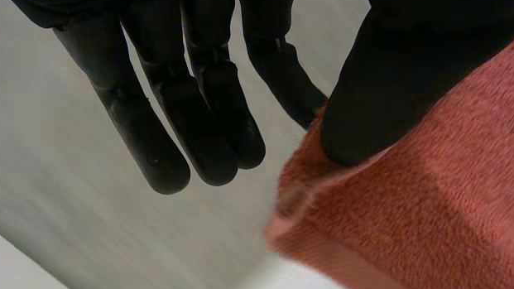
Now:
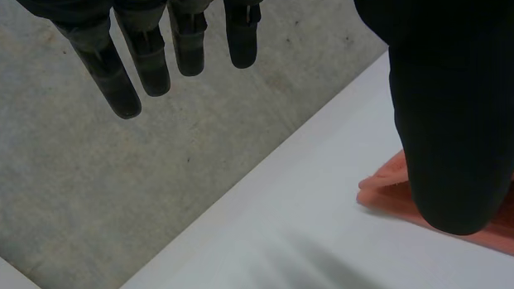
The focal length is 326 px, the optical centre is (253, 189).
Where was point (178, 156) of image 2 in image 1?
[261, 189]
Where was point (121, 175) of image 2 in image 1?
[204, 214]
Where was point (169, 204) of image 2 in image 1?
[254, 240]
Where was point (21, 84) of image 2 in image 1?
[105, 129]
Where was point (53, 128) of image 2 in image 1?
[136, 171]
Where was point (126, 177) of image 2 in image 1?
[209, 215]
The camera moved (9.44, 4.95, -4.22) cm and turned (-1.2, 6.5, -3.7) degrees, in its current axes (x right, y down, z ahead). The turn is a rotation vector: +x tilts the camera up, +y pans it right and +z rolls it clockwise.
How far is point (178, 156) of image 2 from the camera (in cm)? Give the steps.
In image 1: (261, 189)
Lens distortion: small
Corrected for the turn = (261, 189) rotated by (1.2, -6.5, 3.7) degrees = (224, 181)
Parallax in x = 224 − 178 = 46 px
Pixels from centre = 224 − 253 = -29 px
Depth = (focal length × move right − pixels from centre × move ahead) ÷ parallax = (326 × 9.44 − (-29) × (-4.22)) ÷ 46 = (3077.44 − 122.38) ÷ 46 = 2955.06 ÷ 46 = 64.2 cm
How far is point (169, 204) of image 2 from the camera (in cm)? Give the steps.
In image 1: (254, 240)
Lens distortion: small
Corrected for the turn = (254, 240) rotated by (1.2, -6.5, 3.7) degrees = (214, 232)
Parallax in x = 214 − 169 = 45 px
Pixels from centre = 214 − 253 = -39 px
Depth = (focal length × move right − pixels from centre × move ahead) ÷ parallax = (326 × 9.44 − (-39) × (-4.22)) ÷ 45 = (3077.44 − 164.58) ÷ 45 = 2912.86 ÷ 45 = 64.7 cm
